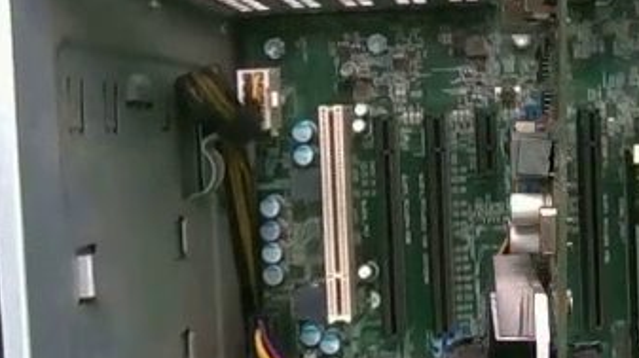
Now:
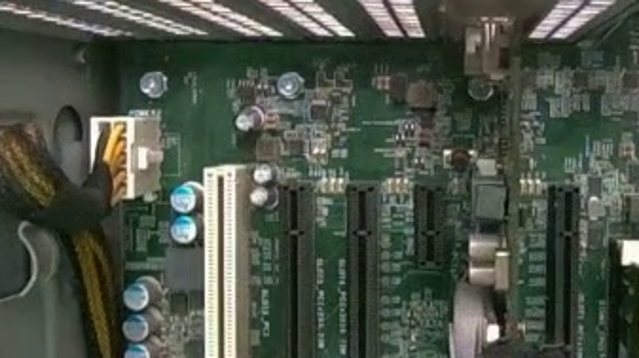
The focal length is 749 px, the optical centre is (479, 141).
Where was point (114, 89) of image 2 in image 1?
[242, 54]
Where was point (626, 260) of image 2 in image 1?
[637, 159]
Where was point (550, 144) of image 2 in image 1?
[576, 79]
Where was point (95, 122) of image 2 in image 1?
[240, 73]
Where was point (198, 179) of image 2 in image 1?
[312, 116]
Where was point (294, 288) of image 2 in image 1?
[388, 196]
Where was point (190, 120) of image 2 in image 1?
[302, 74]
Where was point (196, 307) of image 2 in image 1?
[313, 215]
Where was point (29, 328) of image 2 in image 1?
[204, 222]
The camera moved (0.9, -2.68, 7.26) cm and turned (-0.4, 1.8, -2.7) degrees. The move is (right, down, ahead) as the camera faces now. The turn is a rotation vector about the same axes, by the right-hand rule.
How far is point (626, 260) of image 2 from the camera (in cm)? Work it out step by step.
In image 1: (637, 159)
Lens distortion: small
Without the rotation = (637, 159) rotated by (0.4, -1.8, 2.7) degrees = (612, 161)
Shift in y = 161 − 260 = -99 px
Pixels from centre = 161 − 141 = 20 px
Depth = (focal length × move down − pixels from centre × move ahead) / shift = (749 × (-2.68) − 20 × 7.26) / (-99) = (-2007.32 − 145.2) / (-99) = -2152.52 / (-99) = 21.7 cm
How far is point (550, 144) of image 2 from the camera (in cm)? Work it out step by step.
In image 1: (576, 79)
Lens distortion: small
Without the rotation = (576, 79) rotated by (0.4, -1.8, 2.7) degrees = (555, 78)
Shift in y = 78 − 144 = -66 px
Pixels from centre = 78 − 141 = -63 px
Depth = (focal length × move down − pixels from centre × move ahead) / shift = (749 × (-2.68) − (-63) × 7.26) / (-66) = (-2007.32 − (-457.38)) / (-66) = -1549.94 / (-66) = 23.5 cm
